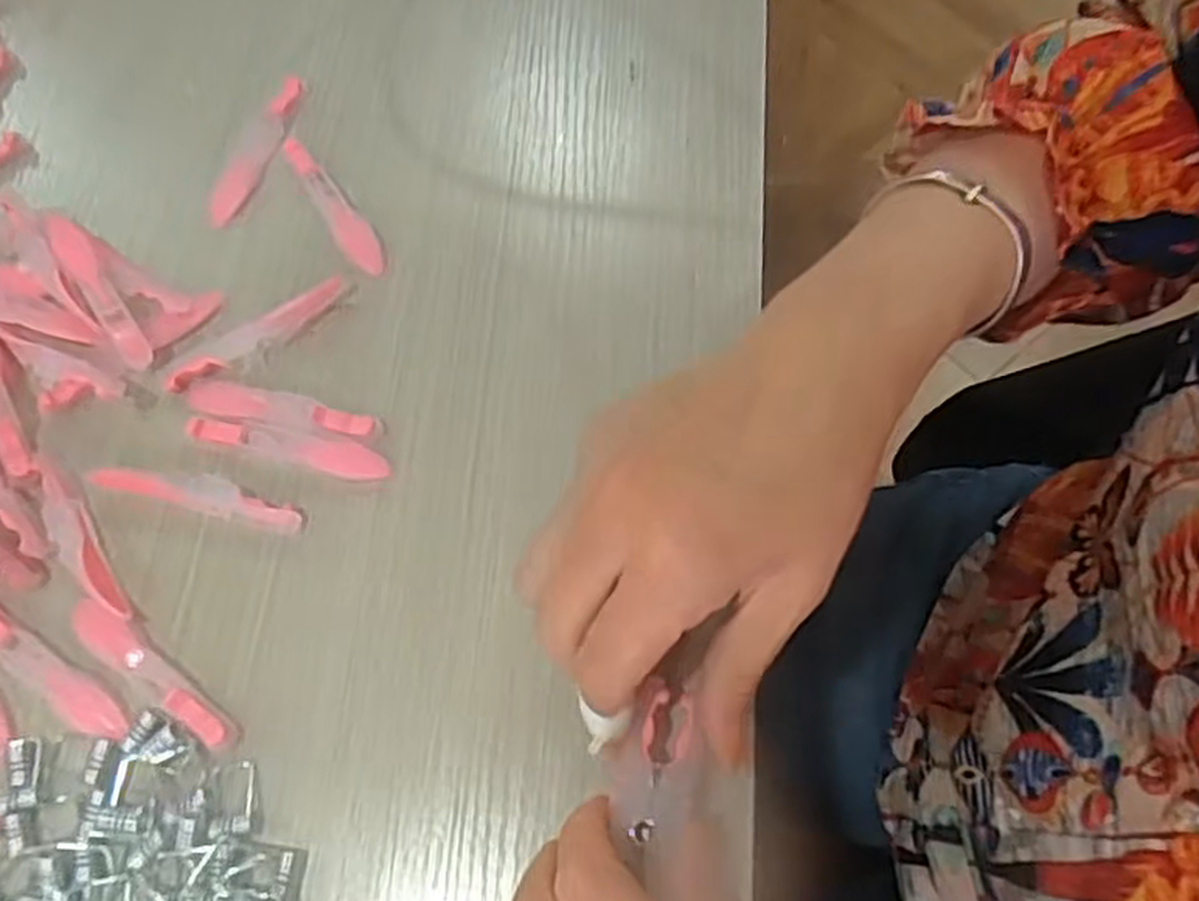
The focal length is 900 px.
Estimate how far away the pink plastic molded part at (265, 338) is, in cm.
35.0
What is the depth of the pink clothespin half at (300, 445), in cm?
33.1
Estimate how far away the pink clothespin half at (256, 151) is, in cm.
39.4
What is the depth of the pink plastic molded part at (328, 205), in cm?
37.7
